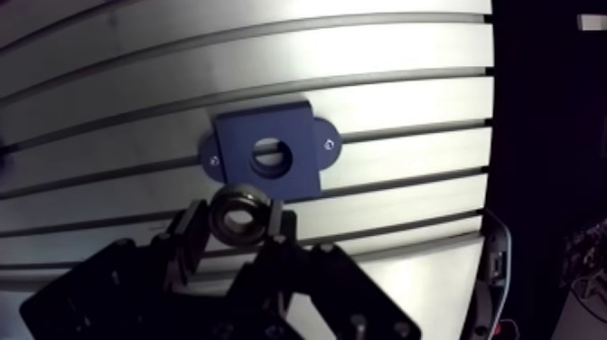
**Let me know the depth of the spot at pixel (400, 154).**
Around 303mm.

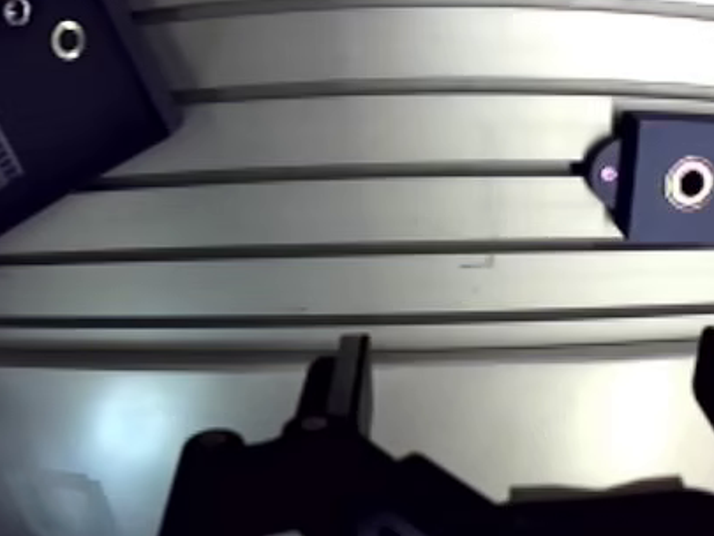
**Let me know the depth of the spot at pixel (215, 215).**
Around 410mm.

